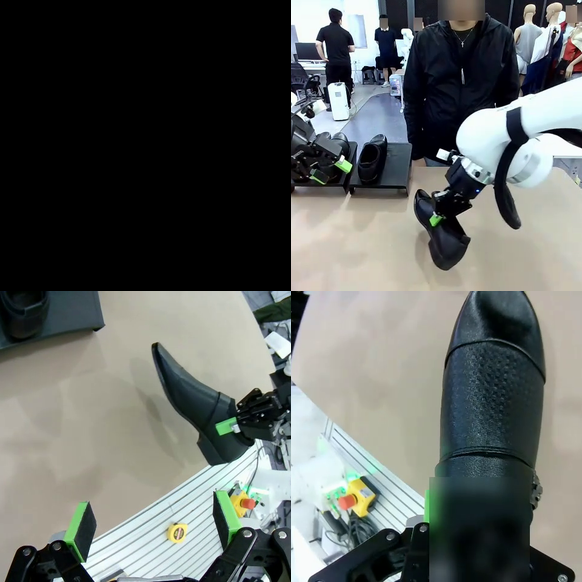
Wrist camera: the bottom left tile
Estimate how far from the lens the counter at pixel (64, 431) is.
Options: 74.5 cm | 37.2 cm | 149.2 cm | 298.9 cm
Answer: 37.2 cm
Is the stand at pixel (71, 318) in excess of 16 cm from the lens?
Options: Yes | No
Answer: Yes
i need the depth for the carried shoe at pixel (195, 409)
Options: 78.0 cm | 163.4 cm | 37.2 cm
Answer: 37.2 cm
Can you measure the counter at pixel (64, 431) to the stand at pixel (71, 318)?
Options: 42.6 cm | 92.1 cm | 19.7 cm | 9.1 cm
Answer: 19.7 cm
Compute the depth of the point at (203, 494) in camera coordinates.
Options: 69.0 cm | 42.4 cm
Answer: 69.0 cm
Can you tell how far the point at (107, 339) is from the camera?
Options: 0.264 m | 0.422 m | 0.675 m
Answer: 0.422 m
